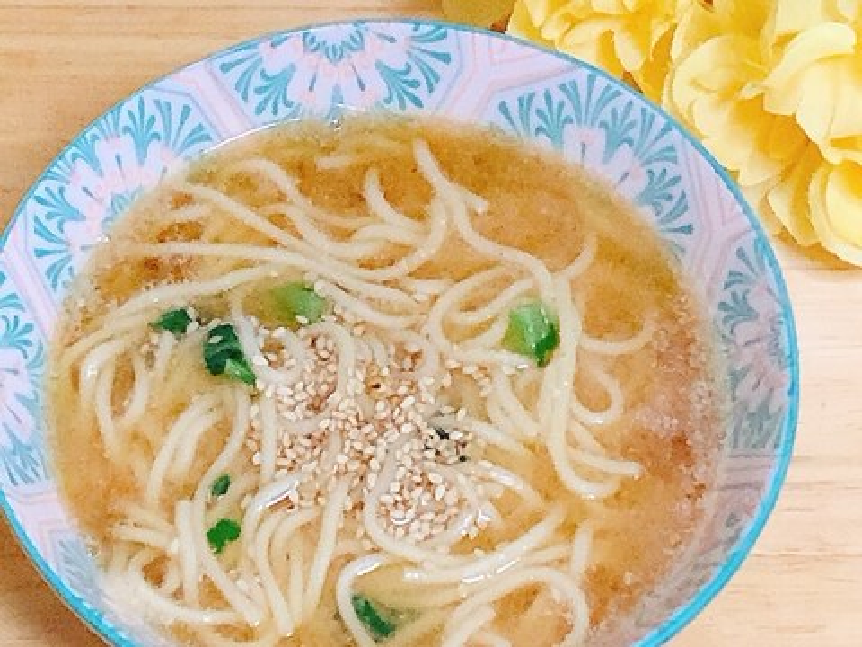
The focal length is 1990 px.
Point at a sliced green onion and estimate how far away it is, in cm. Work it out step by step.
Position in the image: (532, 333)
Edges: (521, 306), (545, 365)
Span in pixels = sqrt((545 - 521)^2 + (365 - 306)^2) = 64 px
Real span ≈ 1.6 cm
Depth = focal length * real span / span in pixels = 1990 * 1.6 / 64 = 49.8 cm
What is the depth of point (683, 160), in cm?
50.1
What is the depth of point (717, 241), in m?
0.493
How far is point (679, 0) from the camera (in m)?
0.537
